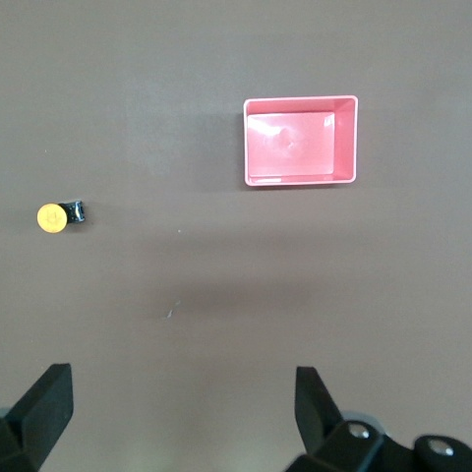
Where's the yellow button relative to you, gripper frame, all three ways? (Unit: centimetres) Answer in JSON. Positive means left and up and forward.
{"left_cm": 20.0, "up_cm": 4.9, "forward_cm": 34.9}

